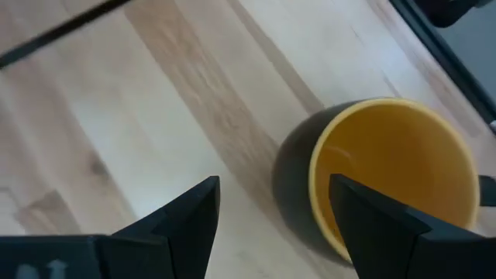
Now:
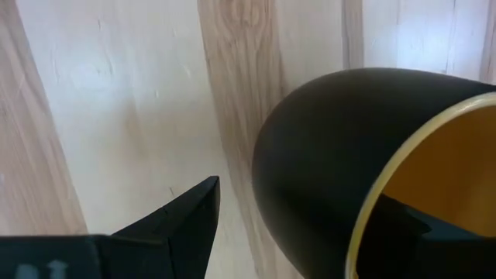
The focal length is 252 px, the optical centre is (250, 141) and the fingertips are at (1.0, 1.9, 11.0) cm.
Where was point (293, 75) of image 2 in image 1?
[276, 136]
